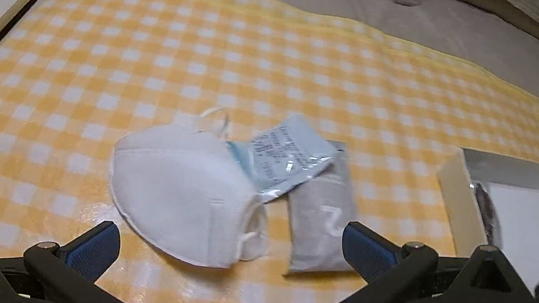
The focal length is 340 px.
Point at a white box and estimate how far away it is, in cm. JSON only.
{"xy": [453, 200], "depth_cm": 30.3}
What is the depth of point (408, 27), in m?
0.558
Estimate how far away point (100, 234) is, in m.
0.115
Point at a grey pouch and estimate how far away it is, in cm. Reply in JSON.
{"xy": [322, 223], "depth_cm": 26.0}
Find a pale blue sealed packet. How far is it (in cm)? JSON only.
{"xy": [288, 157], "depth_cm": 30.1}
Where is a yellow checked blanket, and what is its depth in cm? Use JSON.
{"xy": [187, 51], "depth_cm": 39.1}
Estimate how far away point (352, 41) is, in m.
0.479
